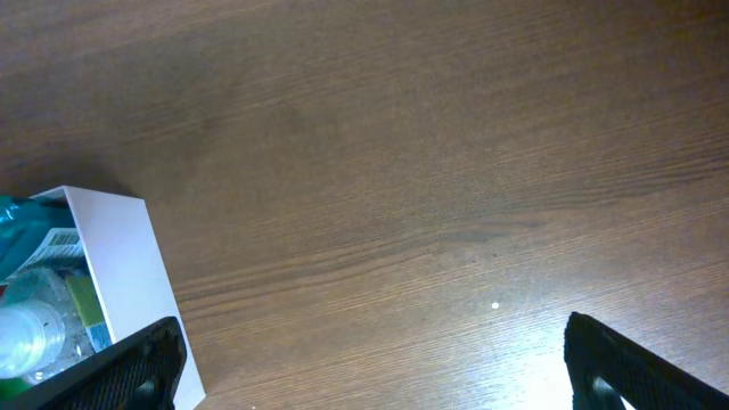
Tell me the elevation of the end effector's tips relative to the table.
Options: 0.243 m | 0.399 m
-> 0.243 m
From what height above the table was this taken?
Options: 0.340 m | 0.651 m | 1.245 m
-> 0.340 m
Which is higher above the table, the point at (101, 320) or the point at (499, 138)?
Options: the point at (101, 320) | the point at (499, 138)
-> the point at (101, 320)
